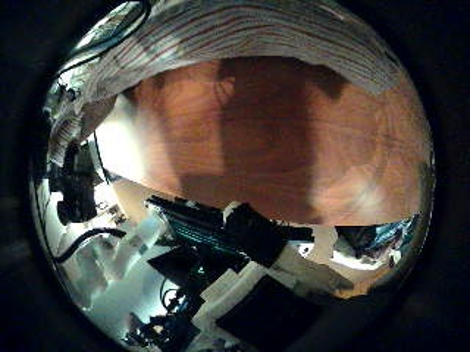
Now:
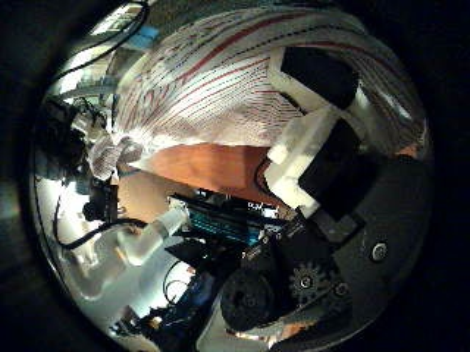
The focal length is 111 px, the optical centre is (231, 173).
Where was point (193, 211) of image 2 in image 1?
[171, 218]
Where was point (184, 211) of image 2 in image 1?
[162, 218]
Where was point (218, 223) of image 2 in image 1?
[199, 232]
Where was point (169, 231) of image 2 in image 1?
[147, 242]
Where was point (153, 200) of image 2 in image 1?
hidden
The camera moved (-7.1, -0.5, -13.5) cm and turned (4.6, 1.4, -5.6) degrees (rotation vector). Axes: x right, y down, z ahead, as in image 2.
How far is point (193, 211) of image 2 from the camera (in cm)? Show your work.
Same point in image 1: (171, 218)
Lens distortion: too large to triangulate
Depth by eye ~ 47.2 cm
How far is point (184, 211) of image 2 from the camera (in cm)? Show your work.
Same point in image 1: (162, 218)
Lens distortion: too large to triangulate
Depth by eye ~ 48.1 cm
